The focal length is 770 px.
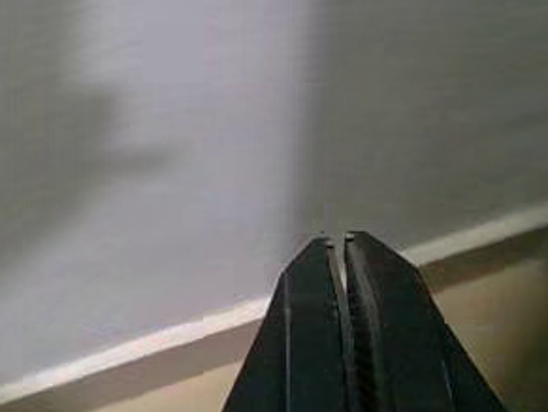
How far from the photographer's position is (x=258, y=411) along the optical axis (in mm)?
79

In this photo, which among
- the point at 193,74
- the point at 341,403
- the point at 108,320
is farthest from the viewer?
the point at 108,320

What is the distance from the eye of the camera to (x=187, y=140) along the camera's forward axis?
48.3cm

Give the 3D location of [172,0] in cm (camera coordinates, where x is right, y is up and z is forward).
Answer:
(-5.2, 10.5, 38.1)

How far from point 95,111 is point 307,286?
357 mm

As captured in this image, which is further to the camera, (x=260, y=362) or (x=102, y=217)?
(x=102, y=217)

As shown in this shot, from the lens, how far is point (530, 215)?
833 millimetres

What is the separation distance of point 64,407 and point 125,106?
43.0 cm

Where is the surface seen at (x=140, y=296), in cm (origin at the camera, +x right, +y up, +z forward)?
(-11.3, -7.5, 64.4)

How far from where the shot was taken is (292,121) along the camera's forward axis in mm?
512

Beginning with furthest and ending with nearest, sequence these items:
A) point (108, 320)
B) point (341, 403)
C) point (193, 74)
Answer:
1. point (108, 320)
2. point (193, 74)
3. point (341, 403)

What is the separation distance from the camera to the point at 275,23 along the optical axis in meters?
0.42

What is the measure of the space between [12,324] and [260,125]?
0.869 ft

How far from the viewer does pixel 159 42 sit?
1.318ft

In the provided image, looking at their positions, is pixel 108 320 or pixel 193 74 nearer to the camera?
pixel 193 74

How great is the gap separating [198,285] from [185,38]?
12.18 inches

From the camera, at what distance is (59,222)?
0.50 m

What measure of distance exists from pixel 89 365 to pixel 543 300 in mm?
493

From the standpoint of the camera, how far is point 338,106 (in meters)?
0.52

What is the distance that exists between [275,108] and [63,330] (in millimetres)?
288

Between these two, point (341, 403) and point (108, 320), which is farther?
point (108, 320)

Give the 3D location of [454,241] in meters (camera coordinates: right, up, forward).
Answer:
(0.191, -0.037, 0.811)

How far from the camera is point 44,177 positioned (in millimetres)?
459
